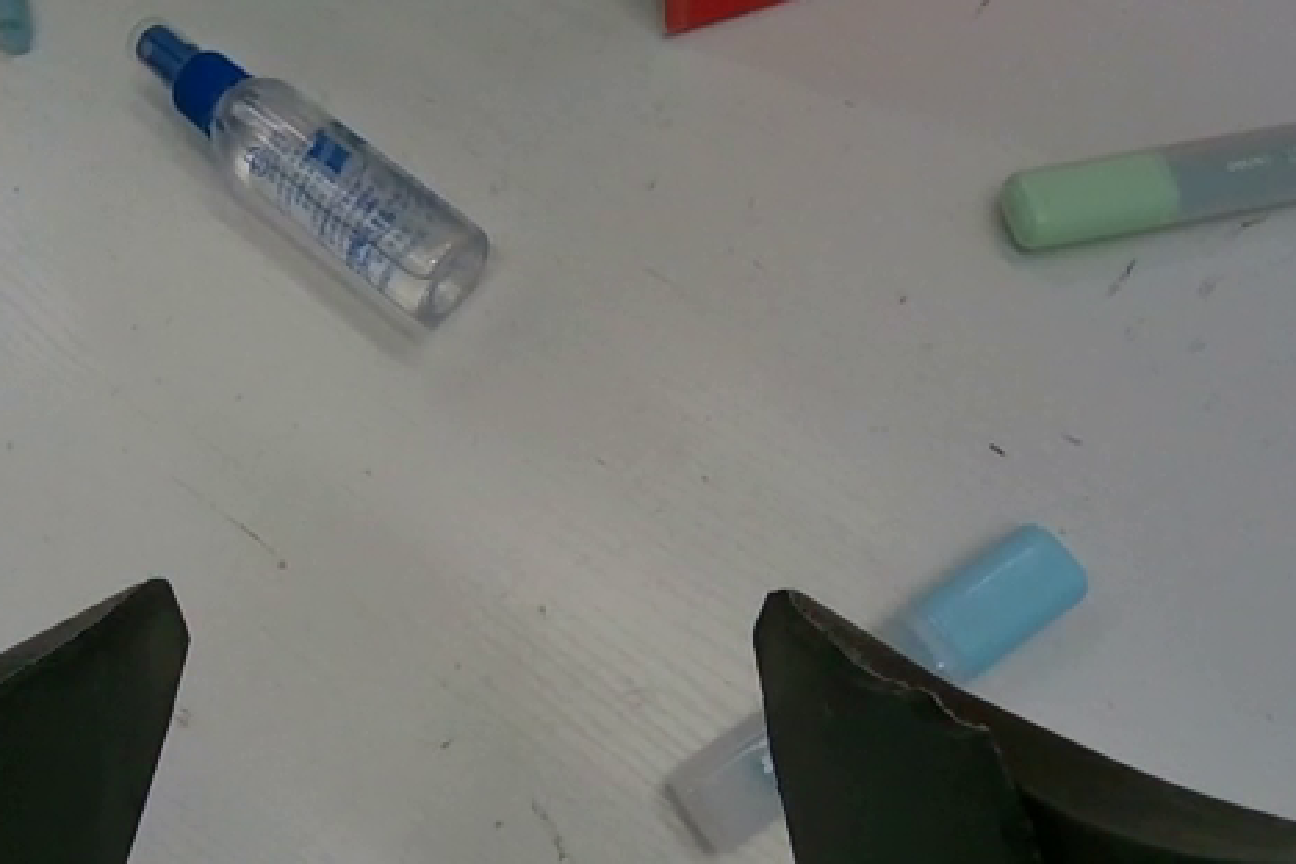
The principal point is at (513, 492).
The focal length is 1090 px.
Express the location of the bottle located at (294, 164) relative to the camera as a 3D vector in cm, with the axes being x right, y down, z forward. (-6.3, -9.5, 31.3)
